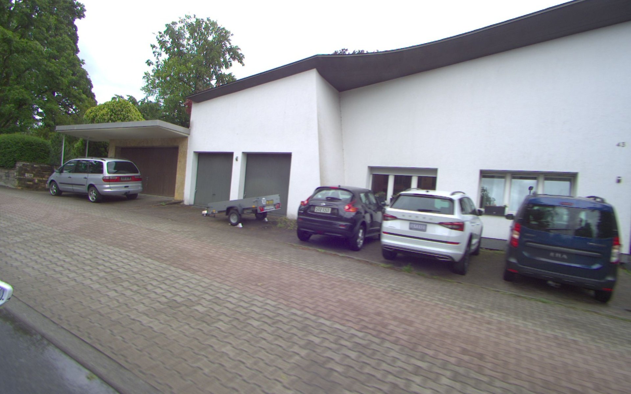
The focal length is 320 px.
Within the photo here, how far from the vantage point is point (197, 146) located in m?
13.9

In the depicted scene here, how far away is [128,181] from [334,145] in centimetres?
868

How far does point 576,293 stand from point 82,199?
16.8m

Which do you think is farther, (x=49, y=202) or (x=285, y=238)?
(x=49, y=202)

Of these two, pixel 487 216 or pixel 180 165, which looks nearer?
pixel 487 216

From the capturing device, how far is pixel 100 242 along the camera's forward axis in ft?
20.5

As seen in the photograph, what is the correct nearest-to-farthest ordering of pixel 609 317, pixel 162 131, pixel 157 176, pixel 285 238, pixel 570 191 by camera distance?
pixel 609 317
pixel 285 238
pixel 570 191
pixel 162 131
pixel 157 176

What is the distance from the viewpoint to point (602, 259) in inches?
216

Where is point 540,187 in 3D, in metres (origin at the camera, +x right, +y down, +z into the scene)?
(6.88, -0.54, 10.00)

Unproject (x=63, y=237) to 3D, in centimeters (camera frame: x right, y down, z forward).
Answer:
(-505, 60, 647)

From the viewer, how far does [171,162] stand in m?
15.1

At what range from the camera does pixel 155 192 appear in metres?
15.5

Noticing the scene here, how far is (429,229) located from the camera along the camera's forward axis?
6.30 m

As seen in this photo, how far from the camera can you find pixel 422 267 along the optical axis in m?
7.12

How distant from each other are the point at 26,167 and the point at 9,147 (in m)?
1.18

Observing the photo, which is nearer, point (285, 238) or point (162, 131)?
point (285, 238)

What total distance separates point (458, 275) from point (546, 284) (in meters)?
1.74

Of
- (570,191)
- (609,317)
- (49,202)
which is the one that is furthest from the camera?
(49,202)

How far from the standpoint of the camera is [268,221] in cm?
1108

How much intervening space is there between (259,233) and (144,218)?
368 cm

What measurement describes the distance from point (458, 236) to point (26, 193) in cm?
1666

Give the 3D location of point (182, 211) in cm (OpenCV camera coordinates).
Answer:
(-500, 20, 1206)

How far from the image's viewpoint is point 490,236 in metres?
10.3
